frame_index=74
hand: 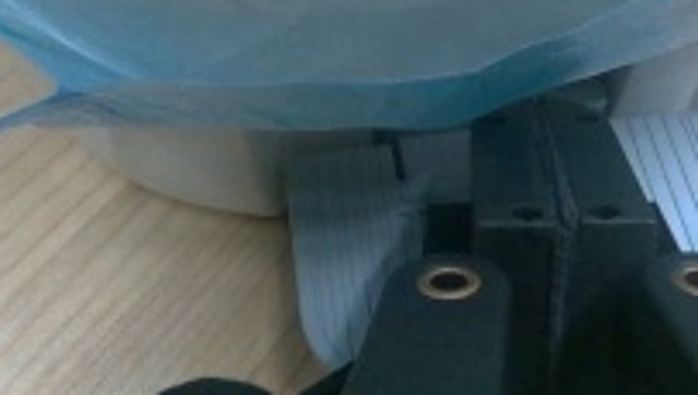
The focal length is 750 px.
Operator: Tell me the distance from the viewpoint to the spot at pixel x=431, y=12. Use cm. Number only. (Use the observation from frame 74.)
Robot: 6.9
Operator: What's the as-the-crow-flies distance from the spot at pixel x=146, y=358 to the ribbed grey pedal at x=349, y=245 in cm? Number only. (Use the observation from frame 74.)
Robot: 4.4
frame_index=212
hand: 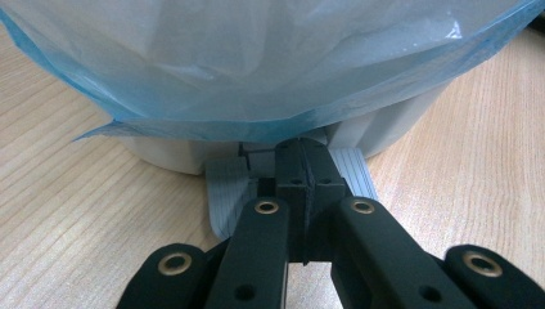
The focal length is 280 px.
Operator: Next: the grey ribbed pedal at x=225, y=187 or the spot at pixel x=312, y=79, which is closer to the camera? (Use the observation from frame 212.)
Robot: spot at pixel x=312, y=79
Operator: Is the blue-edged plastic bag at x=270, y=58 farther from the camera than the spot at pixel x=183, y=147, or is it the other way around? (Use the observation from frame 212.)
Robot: spot at pixel x=183, y=147
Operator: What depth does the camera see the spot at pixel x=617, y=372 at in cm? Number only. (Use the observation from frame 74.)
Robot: 7.8
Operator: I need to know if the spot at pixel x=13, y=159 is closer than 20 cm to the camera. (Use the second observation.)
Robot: yep
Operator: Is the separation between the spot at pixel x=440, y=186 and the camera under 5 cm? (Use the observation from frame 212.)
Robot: nope
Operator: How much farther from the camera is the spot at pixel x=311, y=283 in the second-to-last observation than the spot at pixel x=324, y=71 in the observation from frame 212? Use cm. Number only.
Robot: 3.2
